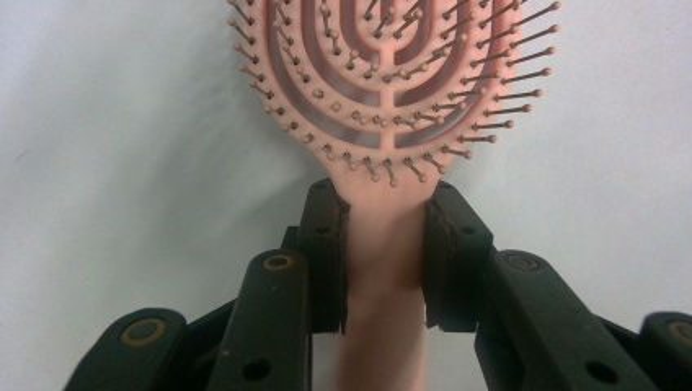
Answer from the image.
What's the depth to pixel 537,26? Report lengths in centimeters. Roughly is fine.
10 centimeters.

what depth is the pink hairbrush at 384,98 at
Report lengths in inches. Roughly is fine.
3 inches.

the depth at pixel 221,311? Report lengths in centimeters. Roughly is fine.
7 centimeters.

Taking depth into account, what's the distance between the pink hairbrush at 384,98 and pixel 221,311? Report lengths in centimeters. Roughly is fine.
6 centimeters.

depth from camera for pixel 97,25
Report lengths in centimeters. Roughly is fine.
10 centimeters.

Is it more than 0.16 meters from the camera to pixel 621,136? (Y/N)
N.

